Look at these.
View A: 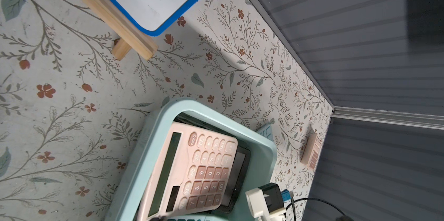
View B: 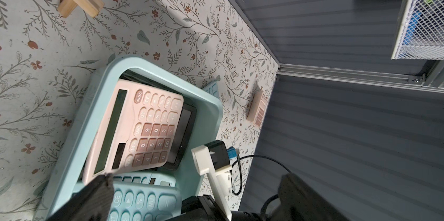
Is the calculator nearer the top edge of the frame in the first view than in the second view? No
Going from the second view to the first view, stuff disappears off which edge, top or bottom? Bottom
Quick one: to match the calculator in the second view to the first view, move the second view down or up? Down
